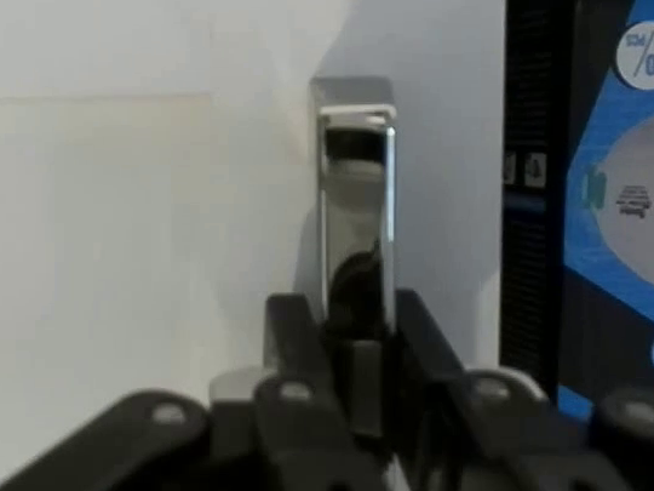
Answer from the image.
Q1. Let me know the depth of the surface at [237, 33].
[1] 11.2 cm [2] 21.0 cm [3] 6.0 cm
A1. 2

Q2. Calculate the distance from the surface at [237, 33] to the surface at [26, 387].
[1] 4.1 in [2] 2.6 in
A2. 1

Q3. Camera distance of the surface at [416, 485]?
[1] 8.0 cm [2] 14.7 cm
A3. 2

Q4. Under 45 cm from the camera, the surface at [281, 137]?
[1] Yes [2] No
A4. 1

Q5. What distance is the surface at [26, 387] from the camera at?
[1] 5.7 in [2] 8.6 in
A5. 2

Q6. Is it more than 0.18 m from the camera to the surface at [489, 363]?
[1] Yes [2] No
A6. 1

